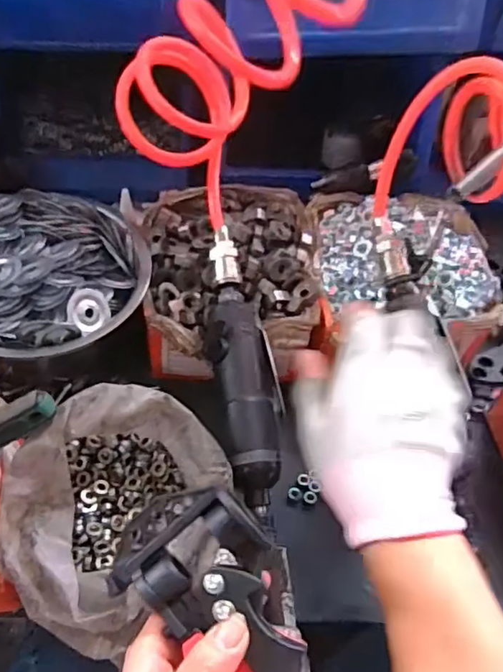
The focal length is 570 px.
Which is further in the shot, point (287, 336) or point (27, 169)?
point (27, 169)

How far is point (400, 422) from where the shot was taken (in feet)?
1.096

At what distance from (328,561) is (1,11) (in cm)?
50.5

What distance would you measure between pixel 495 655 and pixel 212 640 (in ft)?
0.472

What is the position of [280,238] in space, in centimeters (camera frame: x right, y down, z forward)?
(1.9, -7.3, 50.9)

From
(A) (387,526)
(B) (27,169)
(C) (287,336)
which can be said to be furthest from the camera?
(B) (27,169)

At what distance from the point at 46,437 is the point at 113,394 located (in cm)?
5.1

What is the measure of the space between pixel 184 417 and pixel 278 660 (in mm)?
162

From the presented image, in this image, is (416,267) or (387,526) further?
(416,267)

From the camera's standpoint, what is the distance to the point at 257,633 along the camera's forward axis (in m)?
0.266

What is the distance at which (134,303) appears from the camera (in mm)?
458

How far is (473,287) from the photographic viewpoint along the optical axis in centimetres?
50.0

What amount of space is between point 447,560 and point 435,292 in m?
0.246

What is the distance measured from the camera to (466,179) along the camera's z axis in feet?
1.534

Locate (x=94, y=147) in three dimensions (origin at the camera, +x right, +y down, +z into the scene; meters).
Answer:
(-0.171, -0.188, 0.639)

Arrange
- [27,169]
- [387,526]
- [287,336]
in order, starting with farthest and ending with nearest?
[27,169]
[287,336]
[387,526]

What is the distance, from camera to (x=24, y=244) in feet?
1.514

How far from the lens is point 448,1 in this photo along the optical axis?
523 mm

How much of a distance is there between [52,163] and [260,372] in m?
0.309

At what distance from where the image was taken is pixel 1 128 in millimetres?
578

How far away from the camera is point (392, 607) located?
1.004ft

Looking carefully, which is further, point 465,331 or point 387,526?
point 465,331

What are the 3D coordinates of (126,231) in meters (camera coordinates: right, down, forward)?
(-0.110, -0.083, 0.507)
